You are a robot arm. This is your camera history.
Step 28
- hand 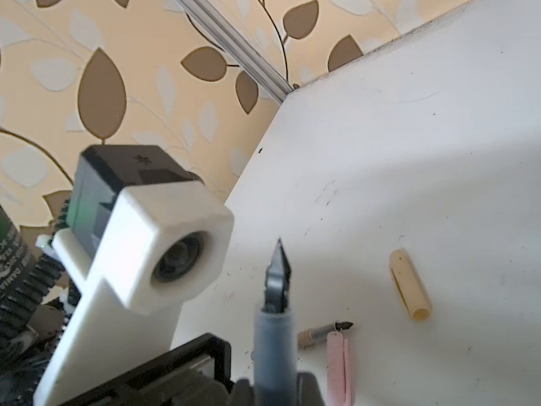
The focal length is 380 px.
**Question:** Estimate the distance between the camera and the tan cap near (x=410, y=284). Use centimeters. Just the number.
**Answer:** 28.0

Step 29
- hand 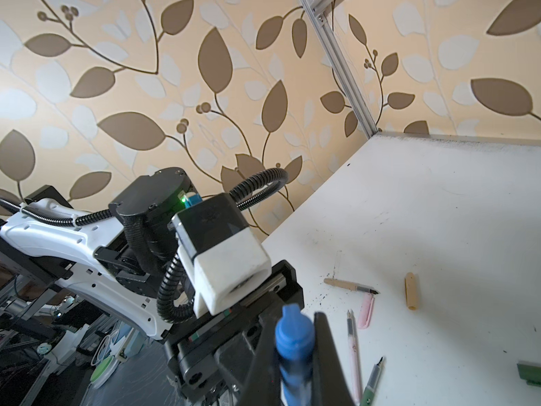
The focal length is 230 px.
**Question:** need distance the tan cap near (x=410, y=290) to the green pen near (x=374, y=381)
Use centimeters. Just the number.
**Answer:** 13.6

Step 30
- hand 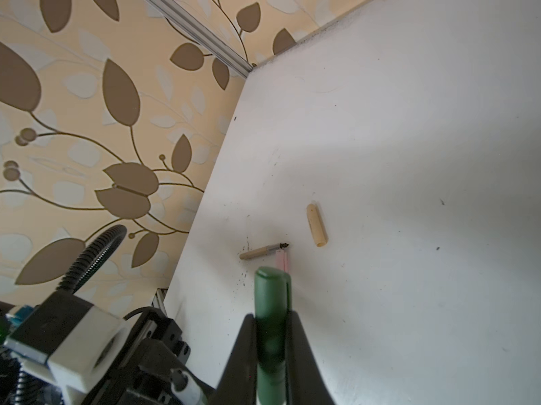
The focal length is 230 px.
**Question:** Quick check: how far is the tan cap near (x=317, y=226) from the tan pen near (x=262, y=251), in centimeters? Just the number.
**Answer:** 11.5

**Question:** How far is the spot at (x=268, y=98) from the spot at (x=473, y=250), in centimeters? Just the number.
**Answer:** 48.4

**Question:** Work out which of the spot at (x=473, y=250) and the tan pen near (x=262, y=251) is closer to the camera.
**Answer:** spot at (x=473, y=250)

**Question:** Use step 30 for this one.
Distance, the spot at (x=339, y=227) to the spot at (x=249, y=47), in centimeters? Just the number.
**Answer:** 60.3

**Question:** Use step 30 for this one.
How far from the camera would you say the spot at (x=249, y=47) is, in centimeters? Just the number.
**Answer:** 65.1

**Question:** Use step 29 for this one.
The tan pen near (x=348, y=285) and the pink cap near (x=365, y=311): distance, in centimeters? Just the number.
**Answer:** 6.1

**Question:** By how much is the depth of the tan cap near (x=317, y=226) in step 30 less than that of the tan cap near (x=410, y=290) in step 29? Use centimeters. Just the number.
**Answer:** 5.8

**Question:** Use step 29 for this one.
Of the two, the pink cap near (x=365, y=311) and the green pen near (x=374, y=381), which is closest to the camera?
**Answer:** green pen

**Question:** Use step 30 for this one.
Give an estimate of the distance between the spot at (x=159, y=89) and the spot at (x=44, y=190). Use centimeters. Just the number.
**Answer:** 37.0

